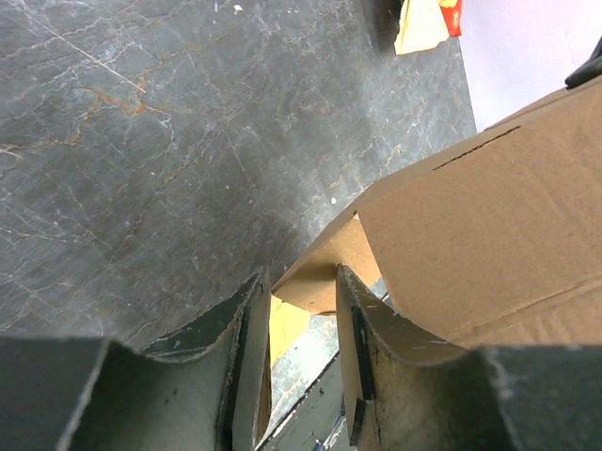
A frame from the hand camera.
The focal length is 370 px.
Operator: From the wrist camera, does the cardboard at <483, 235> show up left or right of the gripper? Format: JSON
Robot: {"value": "right"}
